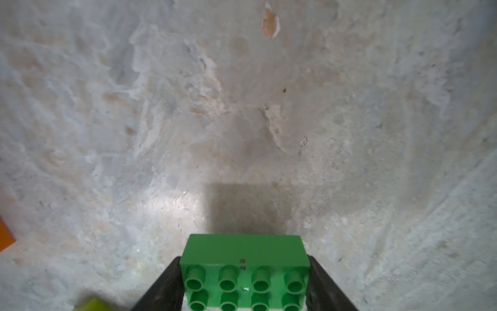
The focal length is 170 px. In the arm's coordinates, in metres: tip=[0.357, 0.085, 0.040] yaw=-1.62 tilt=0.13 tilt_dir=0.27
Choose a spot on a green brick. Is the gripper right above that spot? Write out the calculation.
Green brick: at (243, 250)
Where the gripper would land: (241, 264)
Offset right in the picture: about 0.000 m
Offset up in the picture: about 0.014 m
Picture right, in the arm's axes = (cos(yaw), sin(yaw)) = (cos(-1.62), sin(-1.62)) = (-0.049, -0.999)
Picture up, in the arm's axes = (-sin(yaw), cos(yaw)) = (0.999, -0.049)
Move = offset right * picture right + offset up * picture up = 0.000 * (-0.049, -0.999) + 0.014 * (0.999, -0.049) = (0.014, -0.001) m
Goal = tip + move = (0.357, 0.085) + (0.014, -0.001) = (0.371, 0.084) m
Length of the move = sqrt(0.014^2 + (-0.001)^2) = 0.014 m
Lined up (within 0.02 m)? 0.014 < 0.02, so yes
